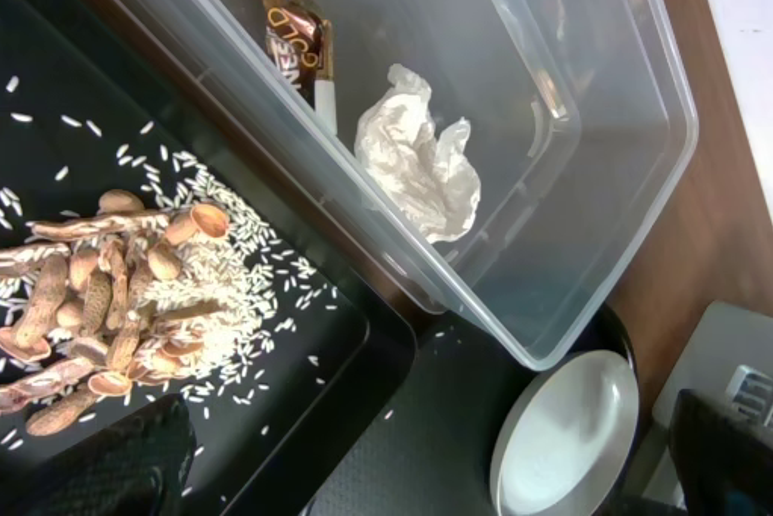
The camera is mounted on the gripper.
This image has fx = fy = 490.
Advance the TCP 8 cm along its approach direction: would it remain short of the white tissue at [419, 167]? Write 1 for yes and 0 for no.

1

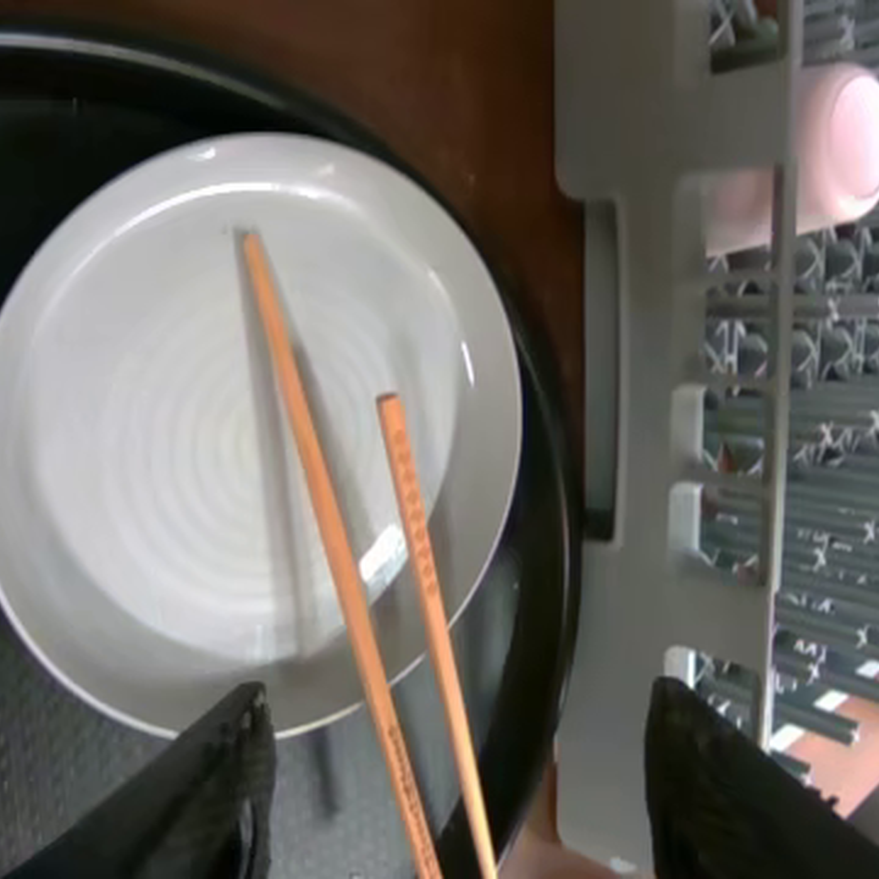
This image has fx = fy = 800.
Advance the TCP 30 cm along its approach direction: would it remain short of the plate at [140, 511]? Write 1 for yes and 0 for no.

0

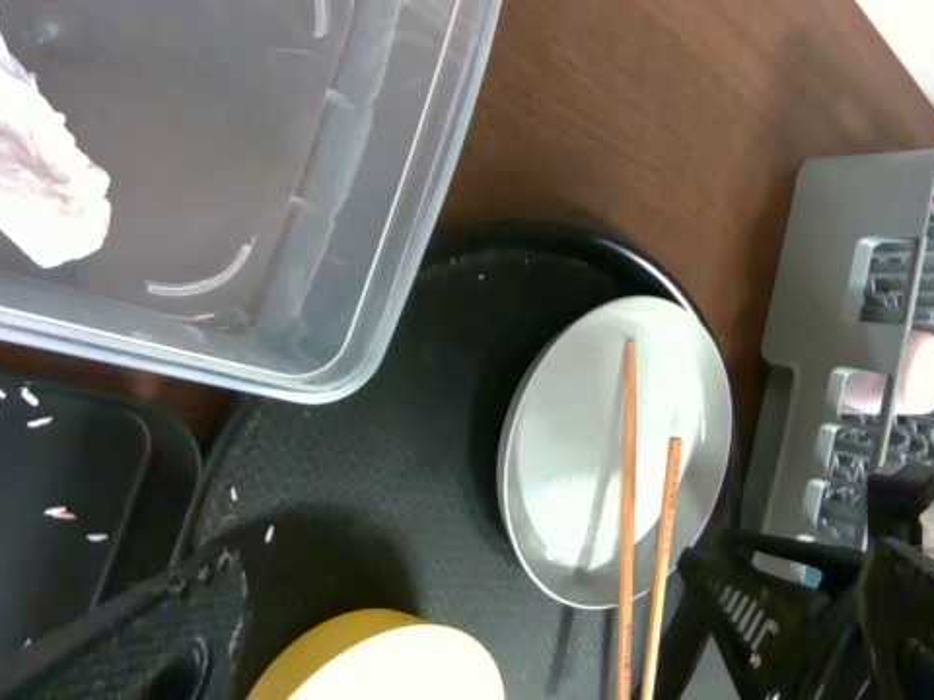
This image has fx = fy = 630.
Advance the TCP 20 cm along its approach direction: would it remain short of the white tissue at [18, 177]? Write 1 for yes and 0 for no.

0

